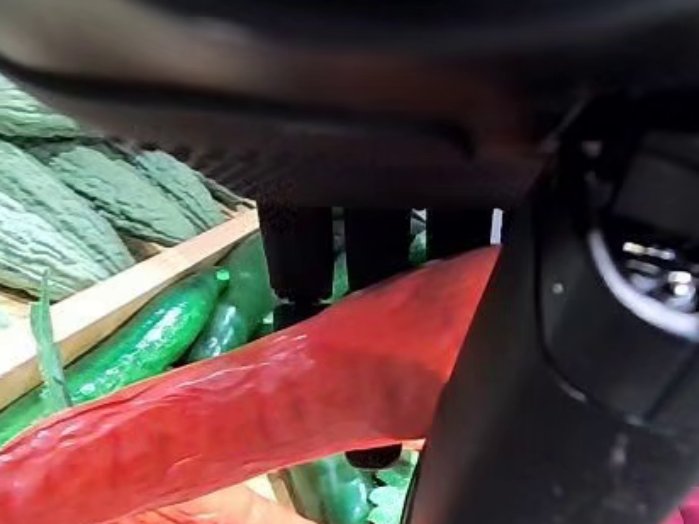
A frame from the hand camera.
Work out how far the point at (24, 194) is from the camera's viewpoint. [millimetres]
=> Somewhere near 309 mm.
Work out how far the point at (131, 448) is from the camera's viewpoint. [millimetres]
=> Somewhere near 112 mm.
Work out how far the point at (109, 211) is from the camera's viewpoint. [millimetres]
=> Somewhere near 348 mm.
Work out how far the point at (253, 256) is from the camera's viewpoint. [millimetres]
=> Somewhere near 370 mm.
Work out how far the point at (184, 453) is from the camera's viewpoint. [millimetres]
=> Somewhere near 108 mm.
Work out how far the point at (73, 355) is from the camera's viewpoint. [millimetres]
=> Somewhere near 245 mm.
